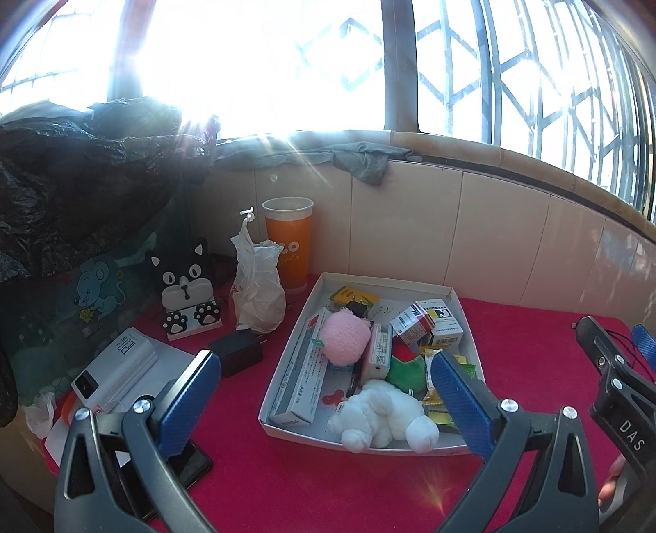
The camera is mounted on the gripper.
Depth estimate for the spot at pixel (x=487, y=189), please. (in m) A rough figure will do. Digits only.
0.36

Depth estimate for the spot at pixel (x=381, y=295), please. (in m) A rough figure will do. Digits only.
0.46

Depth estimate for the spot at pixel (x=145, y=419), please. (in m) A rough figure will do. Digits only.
0.05

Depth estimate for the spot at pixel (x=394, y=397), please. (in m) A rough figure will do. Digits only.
0.23

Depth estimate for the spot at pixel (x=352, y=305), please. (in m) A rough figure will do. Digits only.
0.38

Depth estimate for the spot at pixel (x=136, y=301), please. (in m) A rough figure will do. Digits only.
0.38

